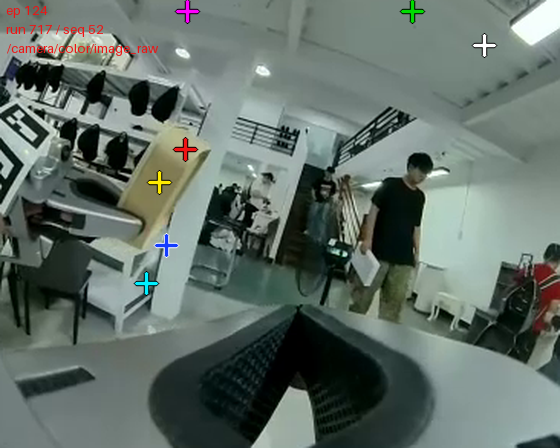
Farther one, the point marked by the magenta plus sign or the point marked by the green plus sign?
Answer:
the point marked by the magenta plus sign
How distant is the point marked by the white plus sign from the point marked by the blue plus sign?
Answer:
3.30 m
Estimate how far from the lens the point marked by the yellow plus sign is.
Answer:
0.25 m
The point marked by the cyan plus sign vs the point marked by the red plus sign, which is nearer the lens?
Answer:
the point marked by the red plus sign
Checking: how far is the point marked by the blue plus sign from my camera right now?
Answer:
2.08 m
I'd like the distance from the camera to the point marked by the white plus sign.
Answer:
1.12 m
